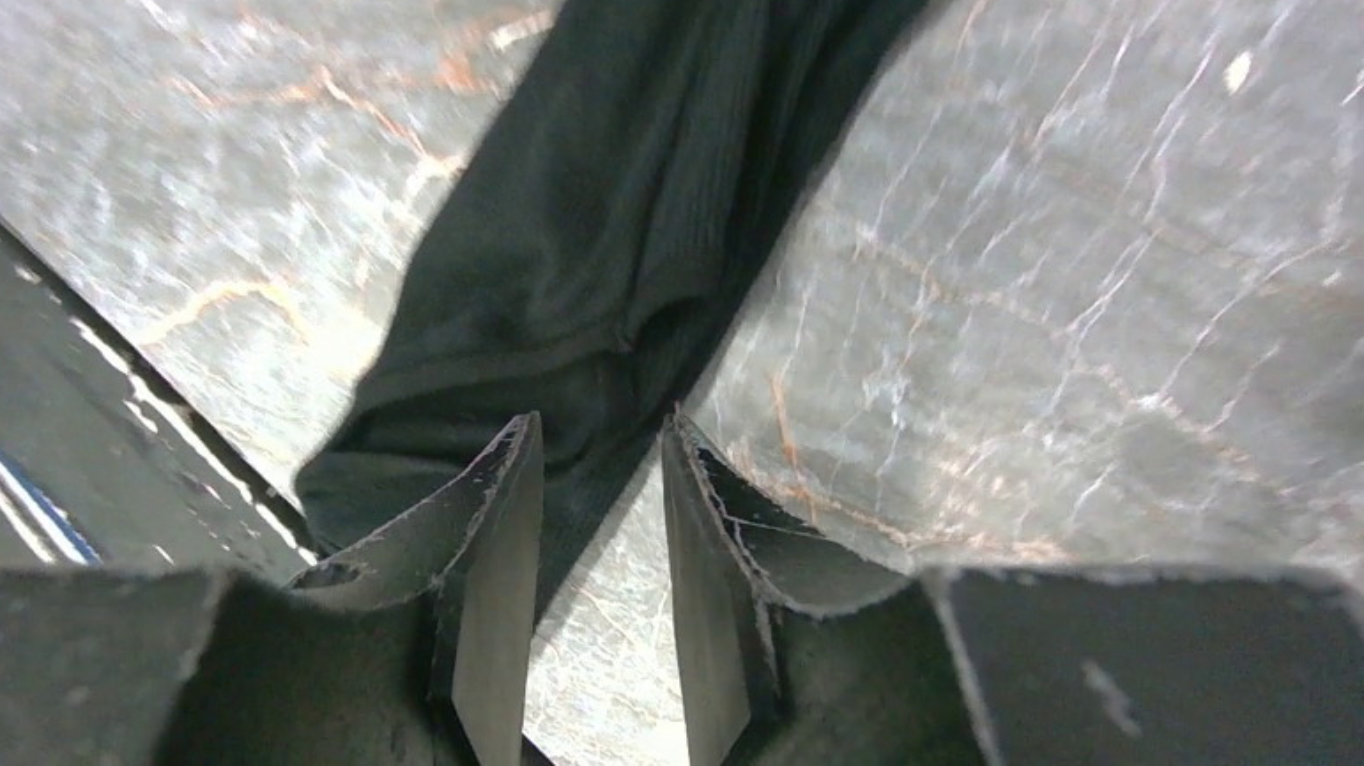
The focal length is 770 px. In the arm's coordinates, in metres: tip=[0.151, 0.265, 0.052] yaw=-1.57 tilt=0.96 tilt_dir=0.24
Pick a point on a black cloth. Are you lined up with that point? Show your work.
Black cloth: at (736, 15)
Where the gripper would land if lowered straight down: (664, 415)
Gap right in the picture ≈ 0.023 m
Gap up in the picture ≈ 0.089 m
Picture right, in the arm's axes = (cos(yaw), sin(yaw)) = (cos(-1.57), sin(-1.57)) = (0.001, -1.000)
Picture up, in the arm's axes = (-sin(yaw), cos(yaw)) = (1.000, 0.001)
Move = gap right × picture right + gap up × picture up = 0.023 × (0.001, -1.000) + 0.089 × (1.000, 0.001) = (0.089, -0.023) m
Goal = tip + move = (0.151, 0.265) + (0.089, -0.023) = (0.240, 0.242) m
Length of the move = √(0.089² + (-0.023)²) = 0.092 m
Lined up (within 0.02 m)? 0.092 ≥ 0.02, so no
